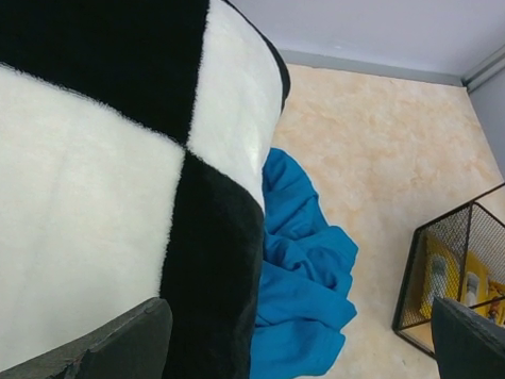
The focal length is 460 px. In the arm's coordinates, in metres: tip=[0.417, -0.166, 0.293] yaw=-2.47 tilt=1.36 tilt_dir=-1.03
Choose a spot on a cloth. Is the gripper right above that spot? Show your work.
Cloth: pixel (306, 309)
Where the gripper would land: (194, 365)
Offset right in the picture ≈ 0.141 m
Offset up in the picture ≈ 0.090 m
Picture right, in the arm's axes = (cos(yaw), sin(yaw)) = (cos(-2.47), sin(-2.47)) = (-0.783, -0.622)
Picture up, in the arm's axes = (-sin(yaw), cos(yaw)) = (0.622, -0.783)
Move = offset right × picture right + offset up × picture up = 0.141 × (-0.783, -0.622) + 0.090 × (0.622, -0.783) = (-0.054, -0.158) m
New position = tip + move = (0.417, -0.166) + (-0.054, -0.158) = (0.363, -0.324) m
Distance to move = √((-0.054)² + (-0.158)²) = 0.167 m
Lined up (within 0.02 m)? 0.167 ≥ 0.02, so no
